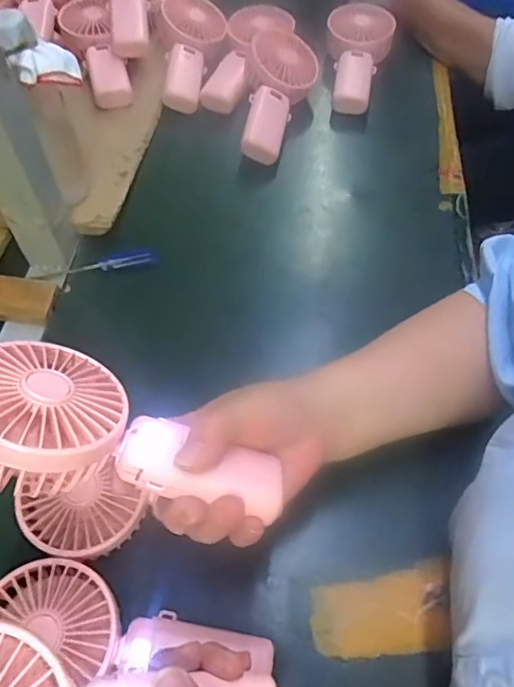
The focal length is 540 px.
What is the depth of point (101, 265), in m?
0.53
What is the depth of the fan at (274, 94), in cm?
64.1
